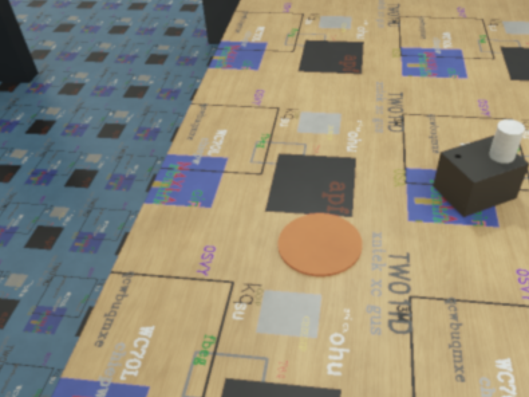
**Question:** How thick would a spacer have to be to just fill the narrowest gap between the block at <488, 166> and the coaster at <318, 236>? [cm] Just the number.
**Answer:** 12.7

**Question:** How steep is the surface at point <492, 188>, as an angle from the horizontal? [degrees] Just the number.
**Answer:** 90

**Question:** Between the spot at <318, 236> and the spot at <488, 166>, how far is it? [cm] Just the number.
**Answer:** 21.4

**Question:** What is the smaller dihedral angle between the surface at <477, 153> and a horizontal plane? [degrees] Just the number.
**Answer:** 0

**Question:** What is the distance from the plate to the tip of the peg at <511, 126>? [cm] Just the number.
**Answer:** 4.0

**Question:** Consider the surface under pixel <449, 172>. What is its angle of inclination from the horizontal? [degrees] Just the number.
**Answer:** 89

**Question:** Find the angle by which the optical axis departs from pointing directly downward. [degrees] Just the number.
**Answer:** 49

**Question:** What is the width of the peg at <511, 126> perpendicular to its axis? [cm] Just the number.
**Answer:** 2.9

